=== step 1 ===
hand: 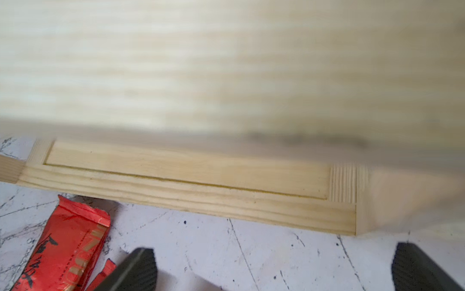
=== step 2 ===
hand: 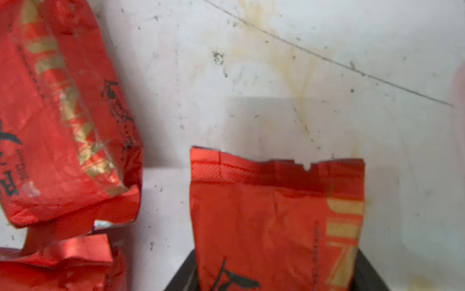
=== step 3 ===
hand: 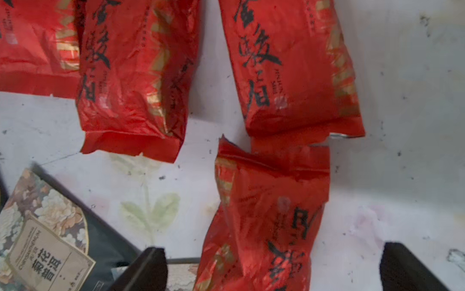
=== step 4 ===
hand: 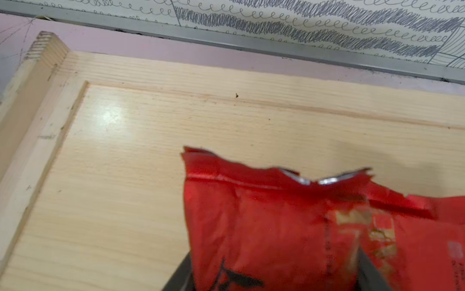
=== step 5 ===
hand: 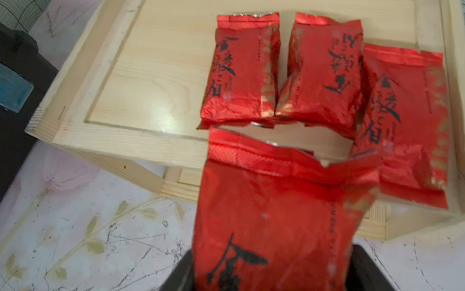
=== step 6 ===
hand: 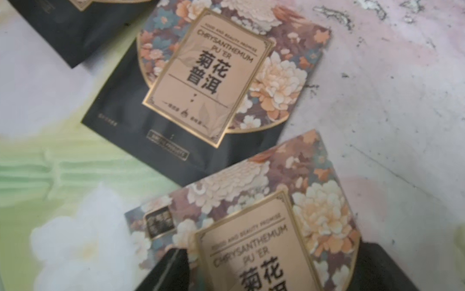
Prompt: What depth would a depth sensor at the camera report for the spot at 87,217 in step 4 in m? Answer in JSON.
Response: {"estimate_m": 0.157}

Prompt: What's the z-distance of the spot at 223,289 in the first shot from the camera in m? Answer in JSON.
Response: {"estimate_m": 0.235}

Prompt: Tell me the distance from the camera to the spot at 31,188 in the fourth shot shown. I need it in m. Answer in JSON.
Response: {"estimate_m": 0.161}

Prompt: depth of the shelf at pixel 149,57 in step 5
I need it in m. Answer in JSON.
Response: {"estimate_m": 0.259}

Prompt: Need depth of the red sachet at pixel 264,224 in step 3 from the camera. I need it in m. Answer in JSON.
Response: {"estimate_m": 0.134}

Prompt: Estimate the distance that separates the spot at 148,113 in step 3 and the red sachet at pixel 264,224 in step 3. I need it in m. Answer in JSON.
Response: {"estimate_m": 0.071}

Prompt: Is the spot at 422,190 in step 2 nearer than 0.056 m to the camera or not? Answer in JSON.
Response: {"estimate": false}

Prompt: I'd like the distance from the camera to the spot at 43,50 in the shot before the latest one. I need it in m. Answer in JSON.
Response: {"estimate_m": 0.604}

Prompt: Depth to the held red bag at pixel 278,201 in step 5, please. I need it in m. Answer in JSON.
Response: {"estimate_m": 0.083}

